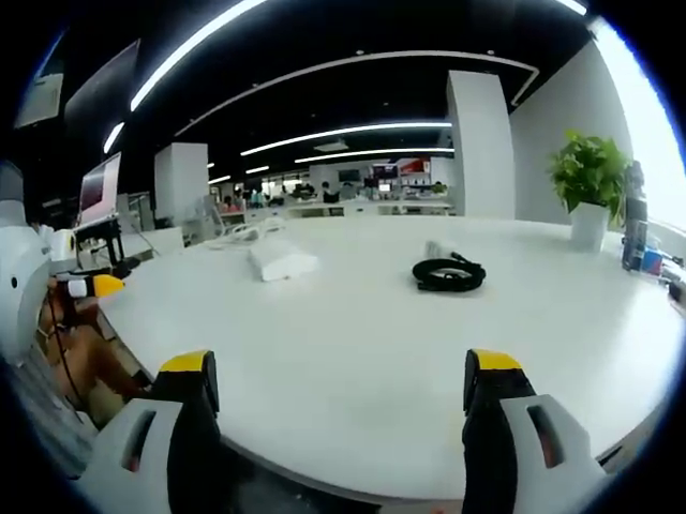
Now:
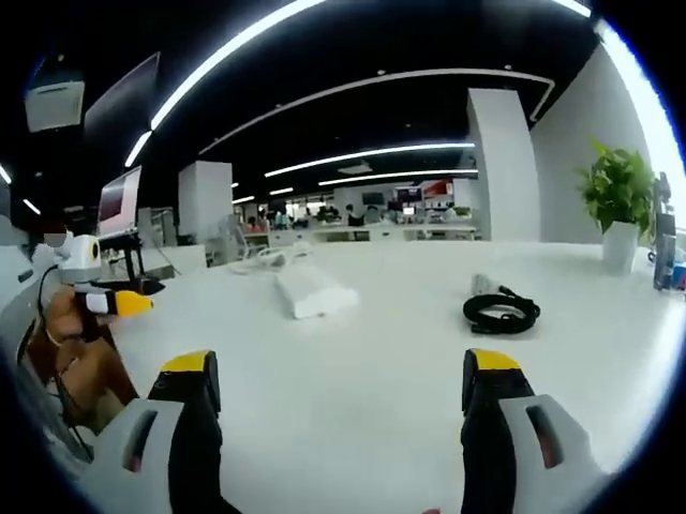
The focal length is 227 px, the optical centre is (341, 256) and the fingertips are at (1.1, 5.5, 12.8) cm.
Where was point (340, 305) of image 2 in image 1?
[304, 271]
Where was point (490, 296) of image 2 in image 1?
[441, 260]
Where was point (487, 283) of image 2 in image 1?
[438, 249]
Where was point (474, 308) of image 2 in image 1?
[424, 270]
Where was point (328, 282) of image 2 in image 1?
[295, 250]
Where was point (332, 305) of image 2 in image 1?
[297, 270]
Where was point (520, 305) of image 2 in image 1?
[469, 269]
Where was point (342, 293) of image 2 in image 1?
[306, 259]
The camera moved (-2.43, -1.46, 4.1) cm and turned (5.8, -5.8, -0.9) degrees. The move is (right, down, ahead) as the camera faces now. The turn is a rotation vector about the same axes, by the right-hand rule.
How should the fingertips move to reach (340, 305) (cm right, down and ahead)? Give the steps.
Same point in image 1: (304, 271)
Lens distortion: too large to triangulate
Estimated depth: about 33.5 cm
Right of the camera: about -0.1 cm
Down from the camera: about 7.5 cm
From the fingertips = (right, down, depth) - fingertips = (-0.1, 7.5, 33.5) - (1.1, 5.5, 12.8) = (-1.2, 2.0, 20.7) cm
Is that point where the fingertips would close? no
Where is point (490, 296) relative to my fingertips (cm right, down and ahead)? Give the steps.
Same point in image 1: (441, 260)
Lens distortion: too large to triangulate
Estimated depth: about 25.9 cm
Right of the camera: about 20.5 cm
Down from the camera: about 5.5 cm
From the fingertips = (right, down, depth) - fingertips = (20.5, 5.5, 25.9) - (1.1, 5.5, 12.8) = (19.4, 0.0, 13.1) cm
Is that point where the fingertips would close? no
